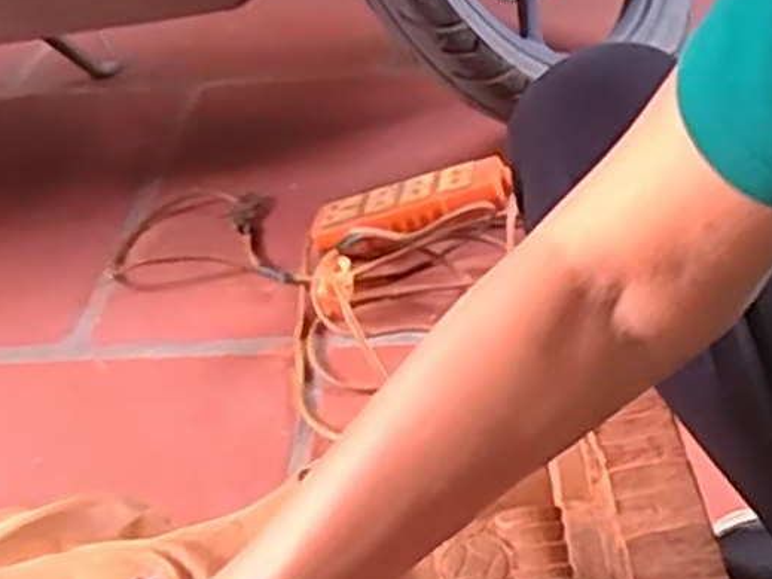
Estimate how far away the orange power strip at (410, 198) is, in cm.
97.7
